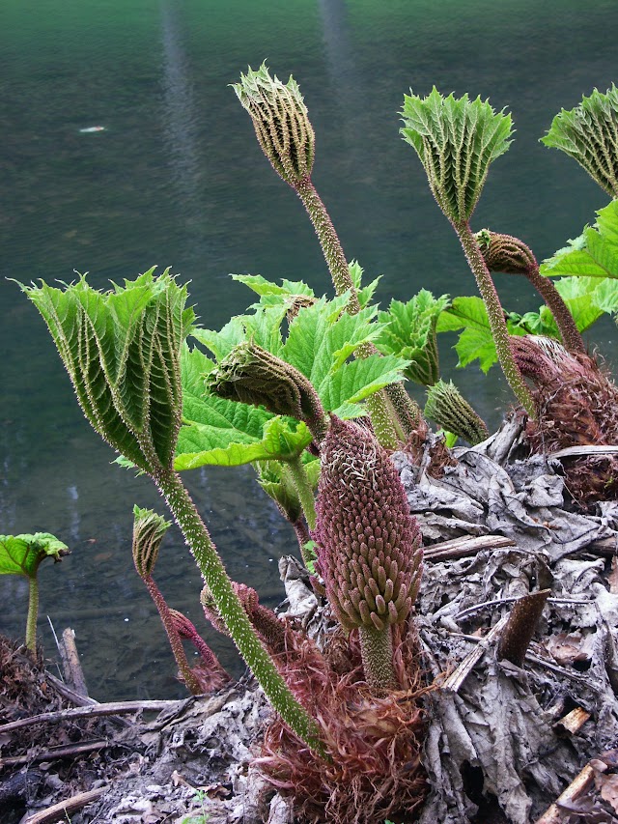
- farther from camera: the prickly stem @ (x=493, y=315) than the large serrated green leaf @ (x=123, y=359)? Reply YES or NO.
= YES
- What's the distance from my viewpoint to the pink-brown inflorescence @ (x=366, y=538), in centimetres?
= 131.7
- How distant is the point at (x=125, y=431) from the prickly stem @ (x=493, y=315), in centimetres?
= 65.2
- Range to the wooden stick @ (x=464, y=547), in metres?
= 1.623
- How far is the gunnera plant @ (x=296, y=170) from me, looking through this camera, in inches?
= 68.6
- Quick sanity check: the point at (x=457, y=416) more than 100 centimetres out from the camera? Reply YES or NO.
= YES
